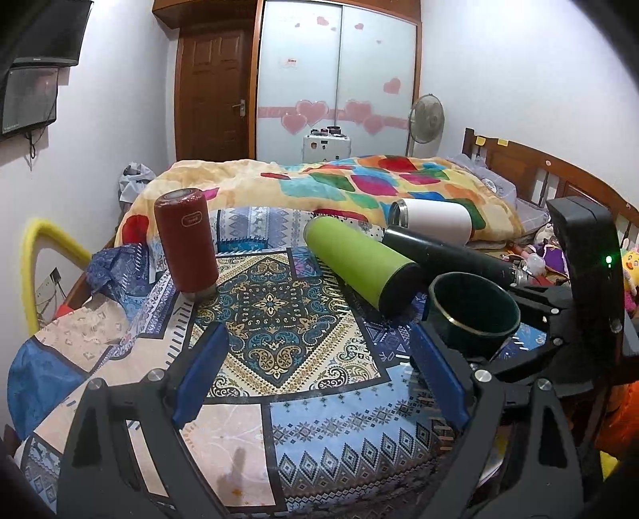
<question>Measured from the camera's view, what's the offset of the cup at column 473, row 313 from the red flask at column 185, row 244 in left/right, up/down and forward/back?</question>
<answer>Right 0.263 m, then down 0.060 m, then back 0.049 m.</answer>
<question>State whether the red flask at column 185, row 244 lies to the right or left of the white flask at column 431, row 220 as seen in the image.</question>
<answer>Left.</answer>
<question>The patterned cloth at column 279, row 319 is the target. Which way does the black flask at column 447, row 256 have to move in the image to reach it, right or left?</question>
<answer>Left.</answer>
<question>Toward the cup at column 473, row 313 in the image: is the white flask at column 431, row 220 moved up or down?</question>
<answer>Down.</answer>
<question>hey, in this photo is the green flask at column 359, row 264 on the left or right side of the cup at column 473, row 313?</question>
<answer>Left.</answer>
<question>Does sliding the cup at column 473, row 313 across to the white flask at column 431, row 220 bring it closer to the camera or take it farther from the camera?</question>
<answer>Farther.</answer>
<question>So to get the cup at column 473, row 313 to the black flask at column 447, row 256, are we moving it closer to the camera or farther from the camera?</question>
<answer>Farther.</answer>
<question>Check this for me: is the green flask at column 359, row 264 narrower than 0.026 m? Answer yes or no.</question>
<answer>No.</answer>
